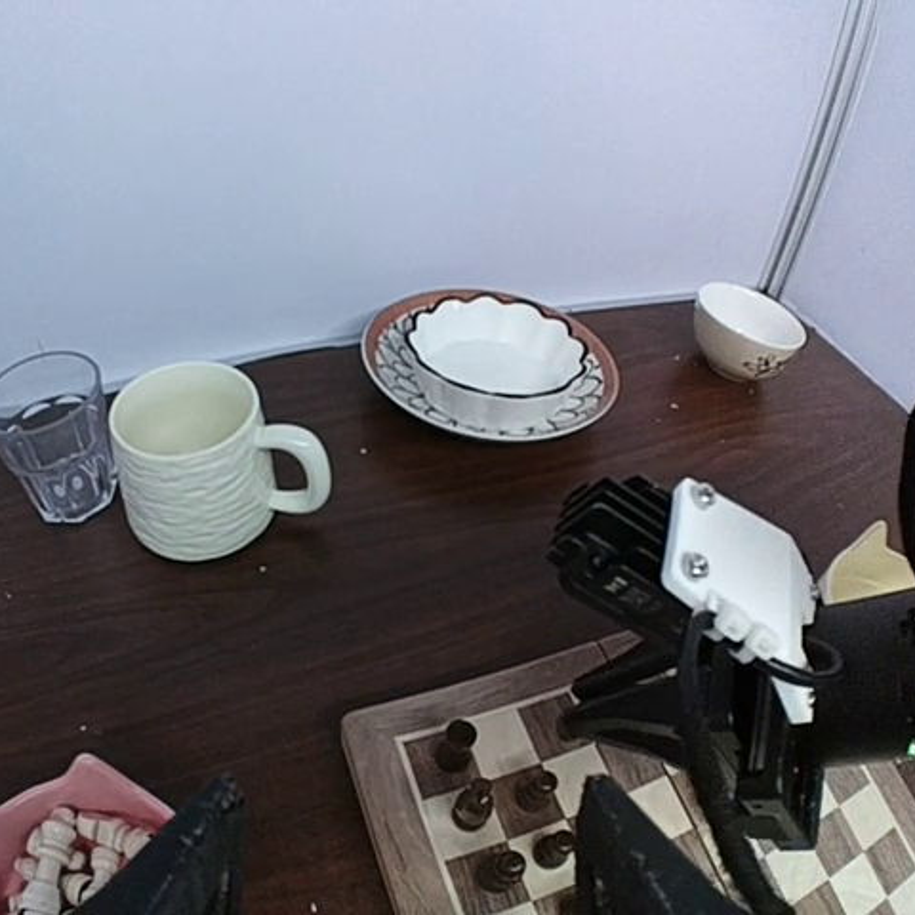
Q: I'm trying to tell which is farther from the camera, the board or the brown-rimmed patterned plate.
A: the brown-rimmed patterned plate
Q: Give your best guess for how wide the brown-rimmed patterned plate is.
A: 7.9 in
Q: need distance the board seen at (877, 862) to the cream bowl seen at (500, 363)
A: 17.7 in
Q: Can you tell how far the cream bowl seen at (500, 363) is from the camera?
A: 20.6 in
